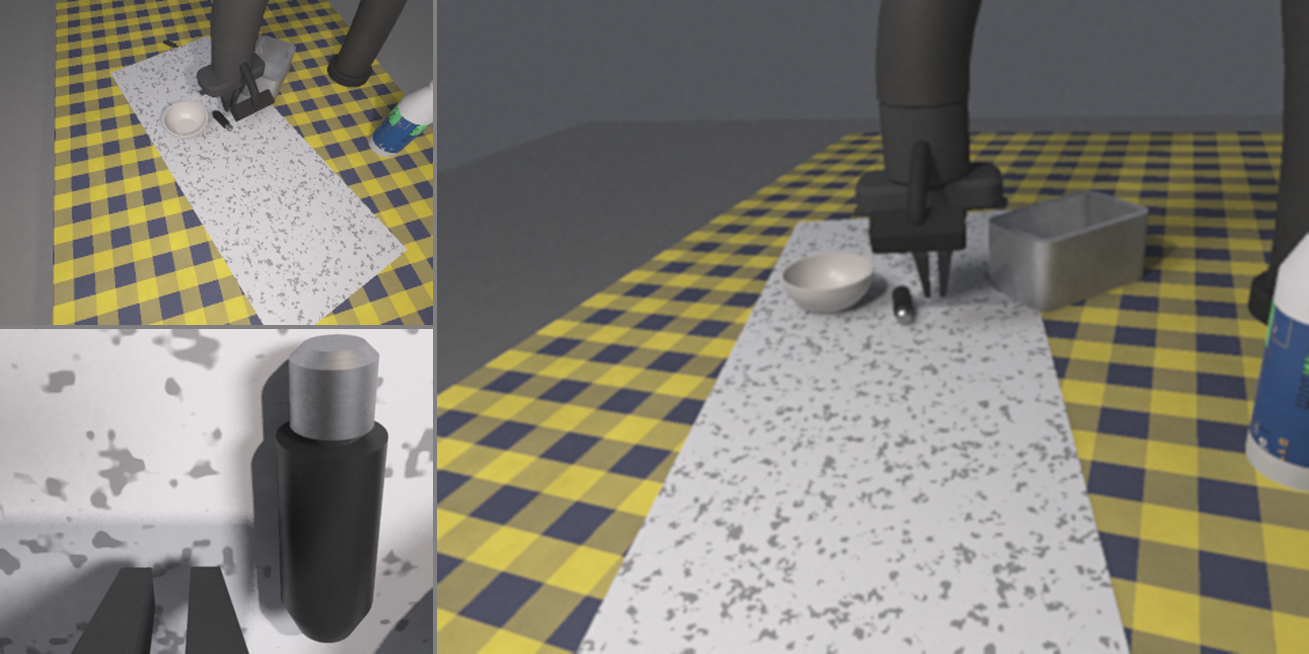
Estimate depth: the plug @ (x=330, y=486). (in cm)
About 7.4 cm
How far is the spot at pixel (x=391, y=493) to the plug @ (x=330, y=486), in cm?
About 2.6 cm
Camera distance of the spot at pixel (x=391, y=493), in cm?
About 9.4 cm
